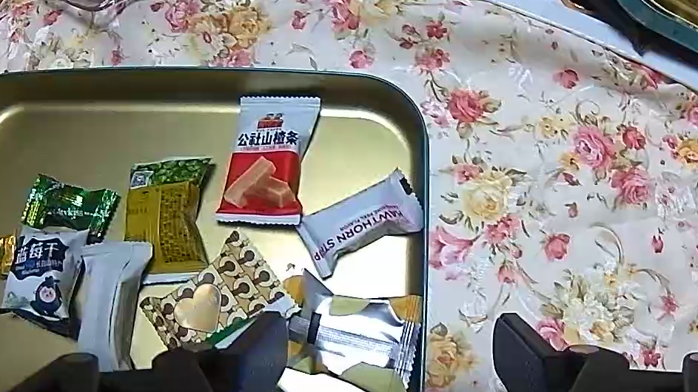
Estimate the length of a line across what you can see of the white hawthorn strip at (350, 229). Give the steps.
Real span ≈ 6.2 cm
Edge pixels: (308, 250), (417, 197)
Apparent span = √((417 − 308)² + (250 − 197)²) = 121 px
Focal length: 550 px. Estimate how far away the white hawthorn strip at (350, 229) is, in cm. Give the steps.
Distance from the camera = focal length × real span ÷ apparent span = 550 × 6.2 ÷ 121 = 28.2 cm
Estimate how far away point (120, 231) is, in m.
0.28
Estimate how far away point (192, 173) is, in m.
0.28
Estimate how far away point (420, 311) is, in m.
0.26
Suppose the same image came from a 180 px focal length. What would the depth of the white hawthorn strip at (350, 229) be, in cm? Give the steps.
Distance from the camera = focal length × real span ÷ apparent span = 180 × 6.2 ÷ 121 = 9.2 cm
